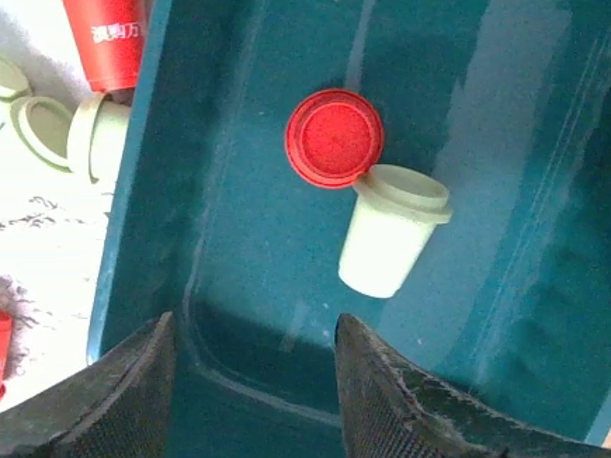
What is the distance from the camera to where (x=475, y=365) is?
23.4cm

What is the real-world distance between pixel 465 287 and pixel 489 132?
0.201 feet

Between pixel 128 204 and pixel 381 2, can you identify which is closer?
pixel 128 204

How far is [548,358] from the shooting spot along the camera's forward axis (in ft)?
0.659

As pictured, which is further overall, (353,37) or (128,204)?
(353,37)

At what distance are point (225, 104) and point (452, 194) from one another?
0.316 ft

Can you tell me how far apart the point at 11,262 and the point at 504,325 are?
0.219 metres

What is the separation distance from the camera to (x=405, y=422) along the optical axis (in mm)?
79

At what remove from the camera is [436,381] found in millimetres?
99

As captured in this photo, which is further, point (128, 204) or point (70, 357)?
point (70, 357)

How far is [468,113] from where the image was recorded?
217 mm

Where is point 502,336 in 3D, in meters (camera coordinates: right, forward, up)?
(0.080, 0.229, -0.044)

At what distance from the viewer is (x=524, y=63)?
21.3cm

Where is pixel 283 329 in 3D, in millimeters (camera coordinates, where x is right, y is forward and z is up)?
(-10, 237, -43)

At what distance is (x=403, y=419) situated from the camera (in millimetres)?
81

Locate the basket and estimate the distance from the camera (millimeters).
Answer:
(485, 136), 218 millimeters

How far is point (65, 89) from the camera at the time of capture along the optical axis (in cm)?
23.2

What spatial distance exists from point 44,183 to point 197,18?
0.112 m
